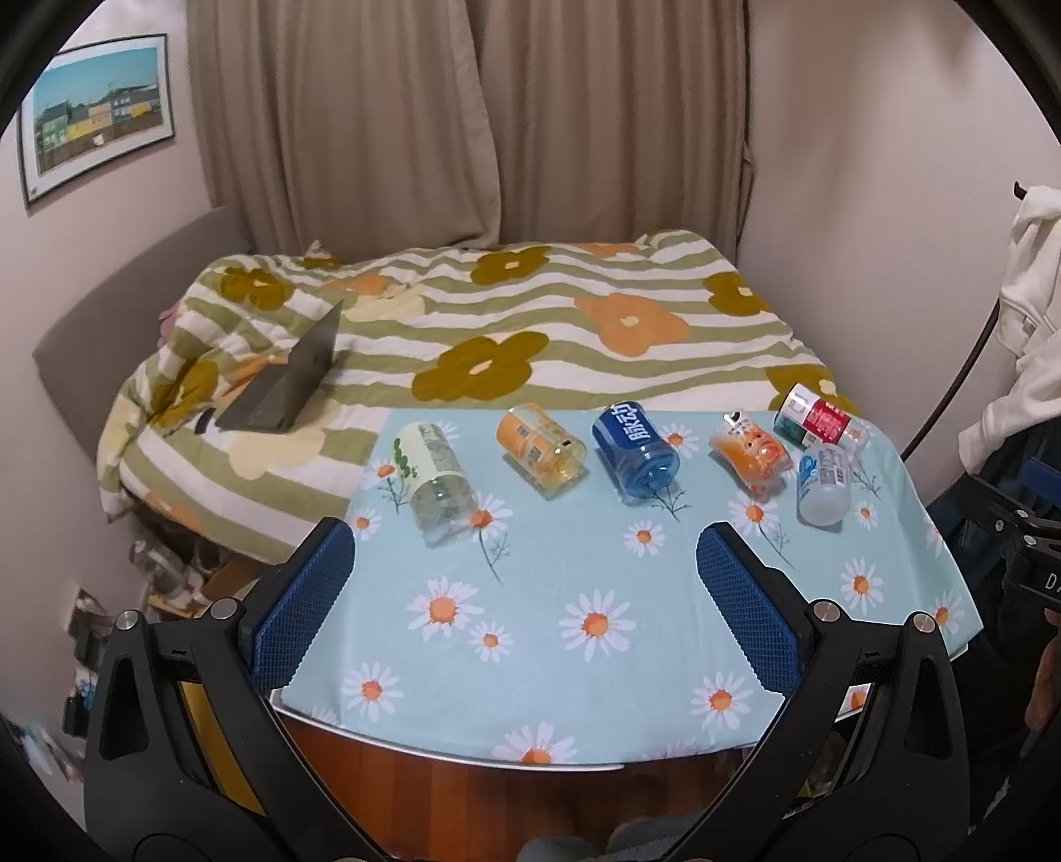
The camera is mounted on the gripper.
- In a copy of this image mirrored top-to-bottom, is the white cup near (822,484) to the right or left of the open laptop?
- right
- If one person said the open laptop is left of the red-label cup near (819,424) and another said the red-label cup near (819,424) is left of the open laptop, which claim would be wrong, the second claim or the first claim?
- the second claim
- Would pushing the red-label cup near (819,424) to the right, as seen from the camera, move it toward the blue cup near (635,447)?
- no
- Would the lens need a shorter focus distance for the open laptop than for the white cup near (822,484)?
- no
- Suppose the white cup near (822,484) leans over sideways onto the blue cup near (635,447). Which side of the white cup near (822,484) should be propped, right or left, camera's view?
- left
